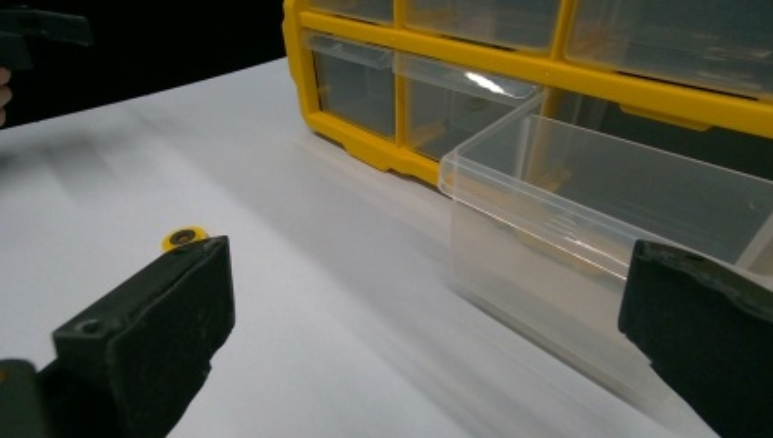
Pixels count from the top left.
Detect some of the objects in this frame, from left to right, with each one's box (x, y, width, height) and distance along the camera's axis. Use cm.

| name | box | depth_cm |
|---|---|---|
| yellow round wheel | [162, 226, 48, 26] | 29.2 |
| yellow storage cabinet | [283, 0, 490, 184] | 36.2 |

